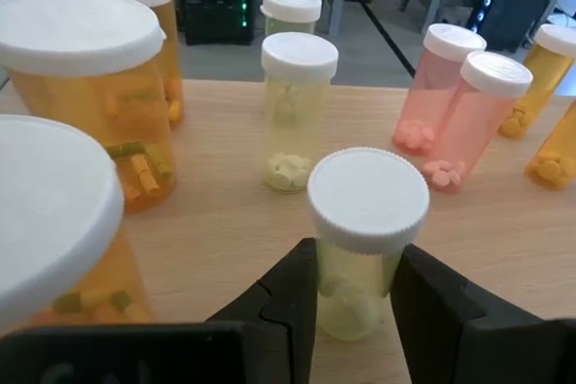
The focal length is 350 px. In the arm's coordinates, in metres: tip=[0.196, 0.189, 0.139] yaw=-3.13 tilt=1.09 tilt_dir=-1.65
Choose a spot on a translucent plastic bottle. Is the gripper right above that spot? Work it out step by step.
Translucent plastic bottle: pixel (363, 256)
Going straight down, the gripper lands at: (350, 255)
Gap right in the picture ≈ -0.004 m
Gap up in the picture ≈ -0.018 m
Picture right, in the arm's axes = (cos(yaw), sin(yaw)) = (cos(-3.13), sin(-3.13)) = (-1.000, -0.012)
Picture up, in the arm's axes = (-sin(yaw), cos(yaw)) = (0.012, -1.000)
Move = gap right × picture right + gap up × picture up = -0.004 × (-1.000, -0.012) + (-0.018) × (0.012, -1.000) = (0.004, 0.018) m
New position = tip + move = (0.196, 0.189) + (0.004, 0.018) = (0.200, 0.207) m
Distance to move = √(0.004² + 0.018²) = 0.018 m
Lined up (within 0.02 m)? 0.018 < 0.02, so yes
